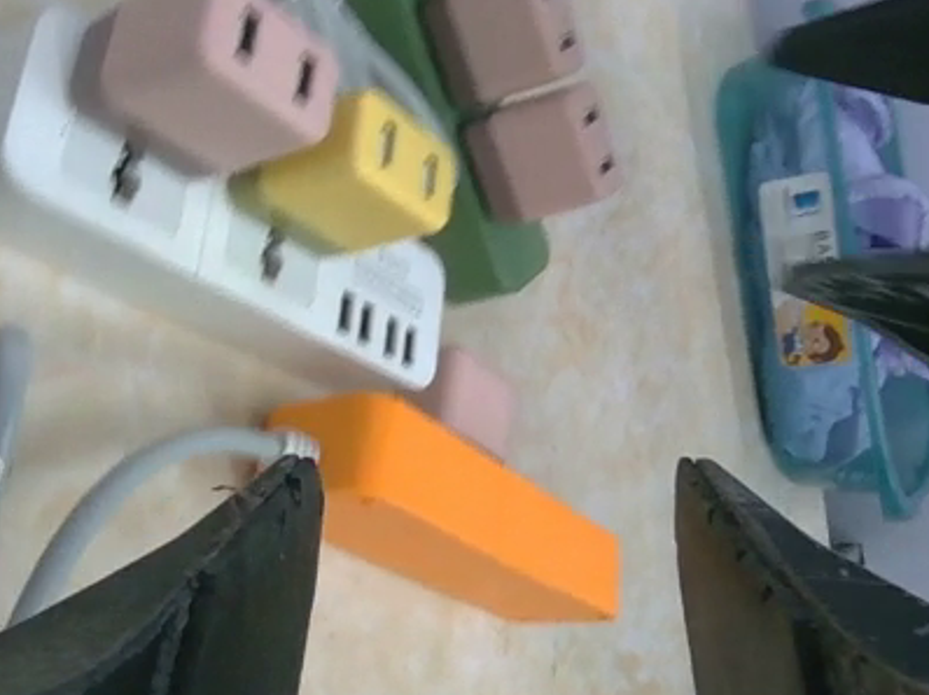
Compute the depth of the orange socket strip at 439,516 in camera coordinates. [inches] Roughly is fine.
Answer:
The depth is 12 inches.
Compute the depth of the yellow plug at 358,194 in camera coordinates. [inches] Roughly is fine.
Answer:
The depth is 10 inches.
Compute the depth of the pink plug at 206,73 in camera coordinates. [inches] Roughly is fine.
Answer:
The depth is 8 inches.
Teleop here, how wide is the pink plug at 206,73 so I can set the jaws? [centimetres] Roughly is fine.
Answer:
5 centimetres or so.
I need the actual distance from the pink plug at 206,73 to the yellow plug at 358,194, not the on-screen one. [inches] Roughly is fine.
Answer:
It's about 2 inches.
